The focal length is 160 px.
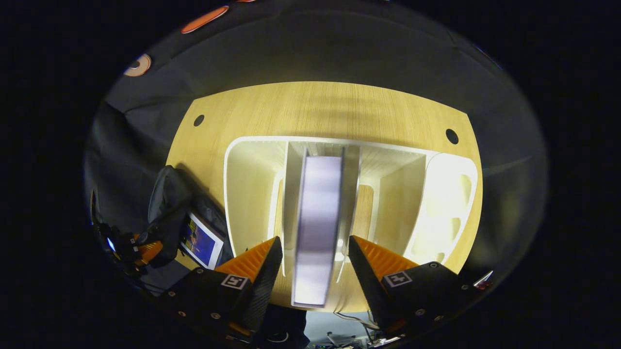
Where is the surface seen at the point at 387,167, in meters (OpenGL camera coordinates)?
(0.115, 0.018, -0.215)

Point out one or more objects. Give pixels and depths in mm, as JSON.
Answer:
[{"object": "white bookshelf", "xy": [242, 194], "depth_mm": 222}]

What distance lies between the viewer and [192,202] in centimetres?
33.4

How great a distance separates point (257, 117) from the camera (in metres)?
0.380

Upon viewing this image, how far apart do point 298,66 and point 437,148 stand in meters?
0.420

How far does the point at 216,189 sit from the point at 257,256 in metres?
0.346

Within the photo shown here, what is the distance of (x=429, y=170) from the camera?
141 mm

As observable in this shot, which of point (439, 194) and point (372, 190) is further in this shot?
point (372, 190)

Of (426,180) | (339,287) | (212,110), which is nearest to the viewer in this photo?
(426,180)

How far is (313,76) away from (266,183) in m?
0.343

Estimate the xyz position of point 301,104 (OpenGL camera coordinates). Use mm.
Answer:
(-26, 217, -362)

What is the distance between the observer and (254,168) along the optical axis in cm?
24.4

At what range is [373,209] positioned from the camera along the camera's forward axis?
0.984ft

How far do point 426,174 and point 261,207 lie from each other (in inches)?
11.13

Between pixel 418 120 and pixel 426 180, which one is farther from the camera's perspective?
pixel 418 120

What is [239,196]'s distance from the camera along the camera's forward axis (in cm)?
21.5

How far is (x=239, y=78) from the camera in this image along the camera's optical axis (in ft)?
1.127

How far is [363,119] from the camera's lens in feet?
1.080
